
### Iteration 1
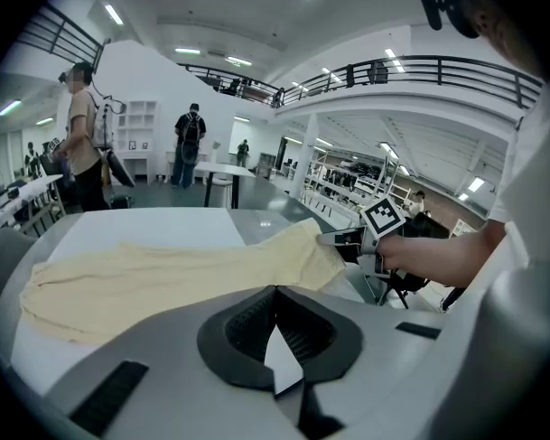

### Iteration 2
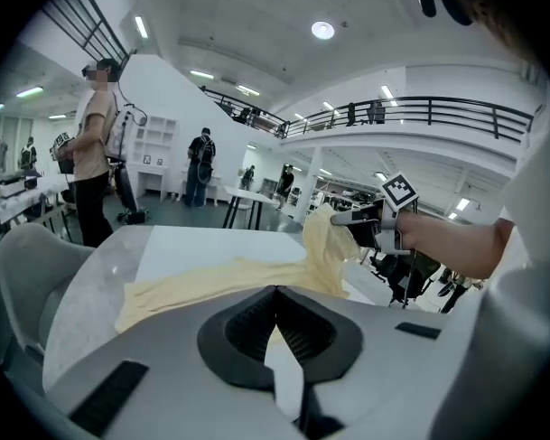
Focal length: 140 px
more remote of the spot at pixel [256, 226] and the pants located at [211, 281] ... The spot at pixel [256, 226]
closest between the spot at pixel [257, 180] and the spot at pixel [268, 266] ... The spot at pixel [268, 266]
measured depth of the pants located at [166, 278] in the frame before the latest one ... 0.3 m
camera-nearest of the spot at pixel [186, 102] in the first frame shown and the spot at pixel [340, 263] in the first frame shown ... The spot at pixel [340, 263] in the first frame shown
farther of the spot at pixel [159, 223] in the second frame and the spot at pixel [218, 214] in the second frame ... The spot at pixel [218, 214] in the second frame
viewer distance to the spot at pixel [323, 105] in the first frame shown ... 2.6 m
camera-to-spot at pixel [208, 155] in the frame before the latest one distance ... 3.2 m
